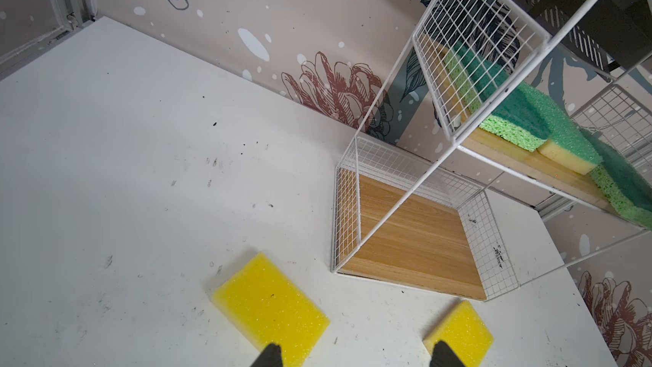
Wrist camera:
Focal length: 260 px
Using pixel coordinates with the origin at the top-left corner, does the bright yellow foam sponge at (259, 299) have a larger x value than the green sponge at (634, 199)? -> no
After rotating the picture a whole turn, is the bright yellow foam sponge at (259, 299) on the left or right of the green sponge at (634, 199)? -> left
